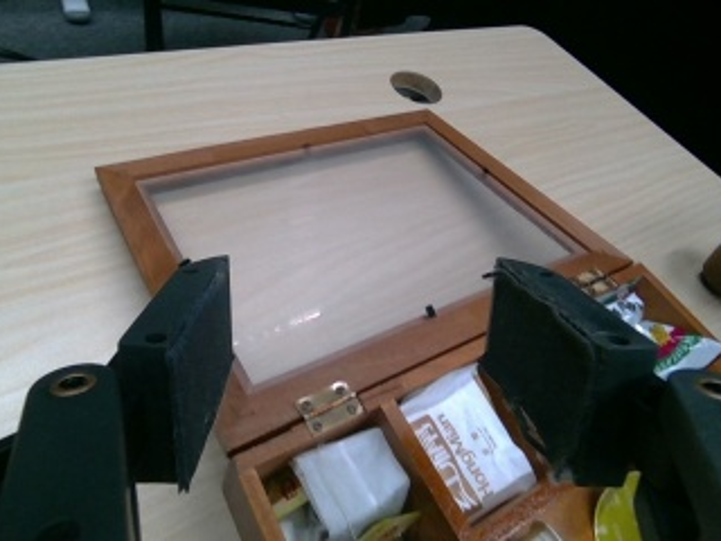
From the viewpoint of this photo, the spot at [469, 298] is 10.1 inches away.
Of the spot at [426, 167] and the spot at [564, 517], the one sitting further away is the spot at [426, 167].
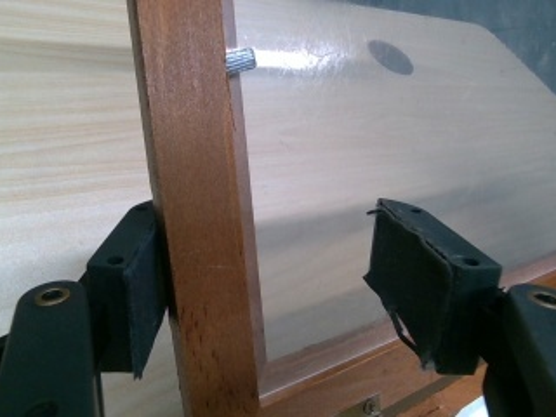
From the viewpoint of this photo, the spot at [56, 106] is 7.2 inches away.
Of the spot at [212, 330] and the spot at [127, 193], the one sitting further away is the spot at [127, 193].
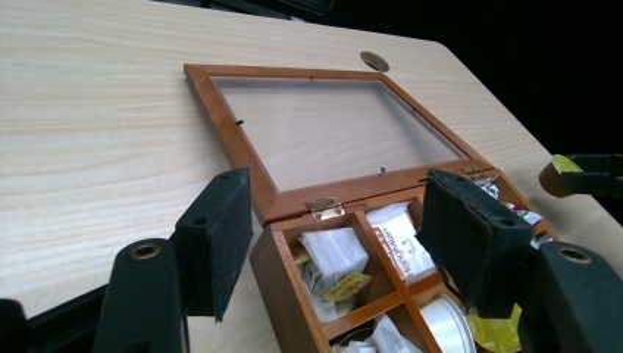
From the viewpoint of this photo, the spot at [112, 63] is 11.1 inches away.
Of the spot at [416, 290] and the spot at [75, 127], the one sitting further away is the spot at [75, 127].
